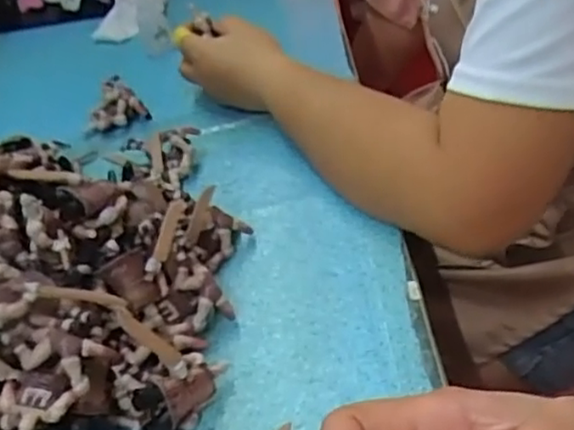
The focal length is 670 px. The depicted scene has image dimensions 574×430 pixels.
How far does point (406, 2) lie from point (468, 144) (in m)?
0.890

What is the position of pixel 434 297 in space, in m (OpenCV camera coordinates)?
(0.147, 0.082, 0.655)

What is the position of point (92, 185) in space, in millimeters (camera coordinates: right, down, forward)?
(-127, -20, 462)

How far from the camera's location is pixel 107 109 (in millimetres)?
633

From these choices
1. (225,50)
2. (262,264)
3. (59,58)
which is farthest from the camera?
(59,58)

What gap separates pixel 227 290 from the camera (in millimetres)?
478

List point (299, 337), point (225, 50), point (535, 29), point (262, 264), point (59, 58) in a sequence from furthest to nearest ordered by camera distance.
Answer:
1. point (59, 58)
2. point (225, 50)
3. point (262, 264)
4. point (299, 337)
5. point (535, 29)

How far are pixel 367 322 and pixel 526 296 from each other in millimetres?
247

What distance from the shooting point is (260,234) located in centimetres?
51.1

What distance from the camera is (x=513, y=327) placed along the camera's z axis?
2.025 ft

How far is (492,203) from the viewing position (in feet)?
1.416

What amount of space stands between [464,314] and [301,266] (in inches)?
9.53

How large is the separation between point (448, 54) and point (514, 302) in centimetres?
24.0

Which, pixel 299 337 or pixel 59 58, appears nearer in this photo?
pixel 299 337

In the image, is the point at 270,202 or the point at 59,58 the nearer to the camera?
the point at 270,202

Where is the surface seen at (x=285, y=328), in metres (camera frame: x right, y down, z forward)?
(0.000, 0.074, 0.444)

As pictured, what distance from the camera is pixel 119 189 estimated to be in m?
0.470

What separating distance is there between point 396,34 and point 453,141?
921 millimetres

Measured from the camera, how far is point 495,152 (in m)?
0.415

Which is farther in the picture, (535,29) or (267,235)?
(267,235)

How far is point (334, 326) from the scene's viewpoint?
1.438ft

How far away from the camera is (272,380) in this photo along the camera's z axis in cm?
42.0

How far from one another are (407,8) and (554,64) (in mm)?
903
